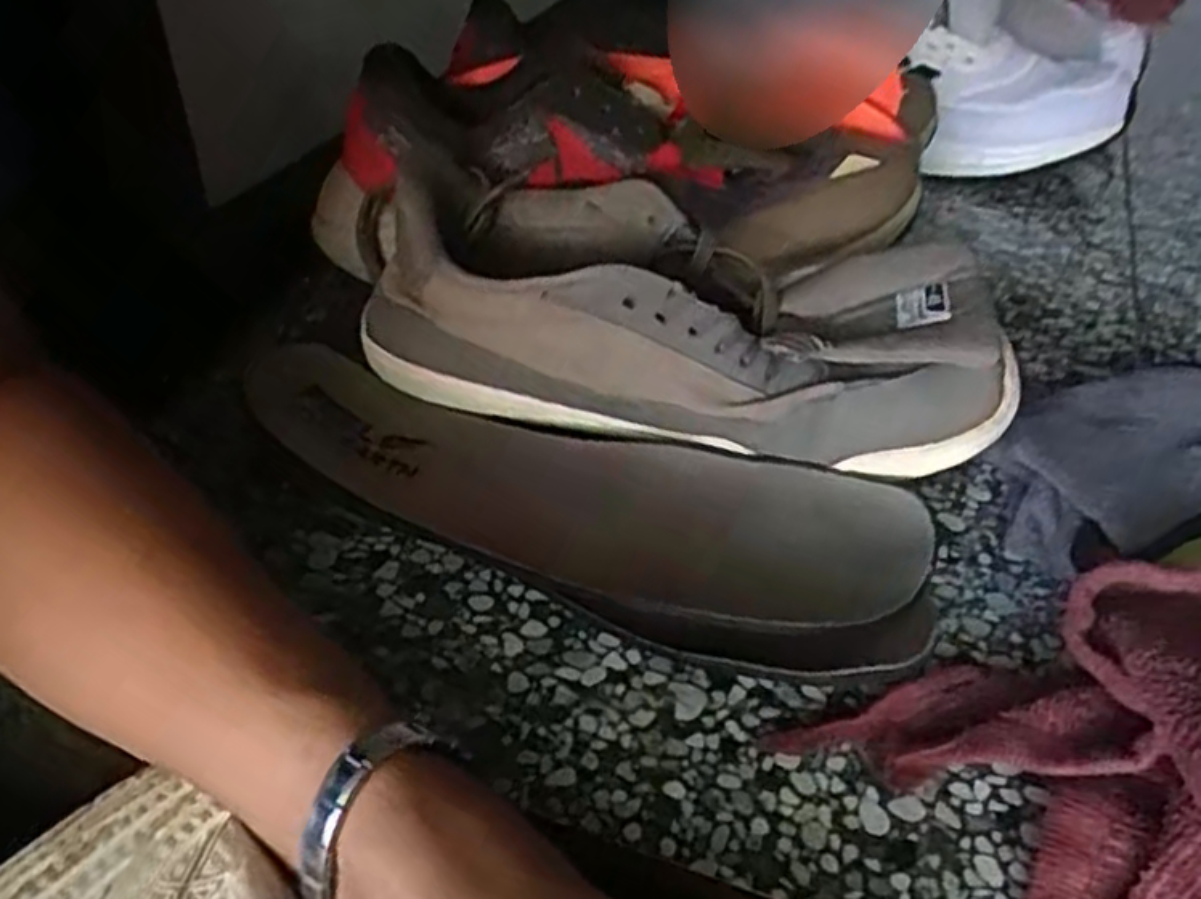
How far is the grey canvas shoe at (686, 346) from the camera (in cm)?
43.1
